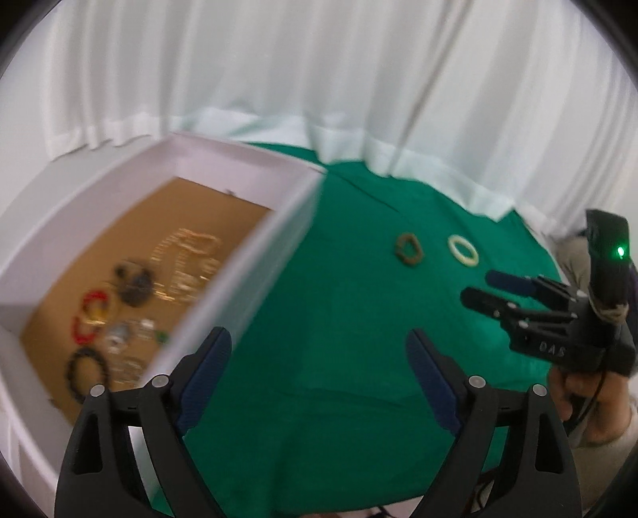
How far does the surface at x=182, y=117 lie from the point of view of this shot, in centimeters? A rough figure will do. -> 49
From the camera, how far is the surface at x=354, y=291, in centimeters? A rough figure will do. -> 34
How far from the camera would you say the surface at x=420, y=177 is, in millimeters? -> 614
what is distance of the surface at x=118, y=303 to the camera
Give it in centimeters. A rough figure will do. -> 23
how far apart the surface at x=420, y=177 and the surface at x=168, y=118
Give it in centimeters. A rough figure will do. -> 72
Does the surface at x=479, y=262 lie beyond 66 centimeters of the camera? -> No.
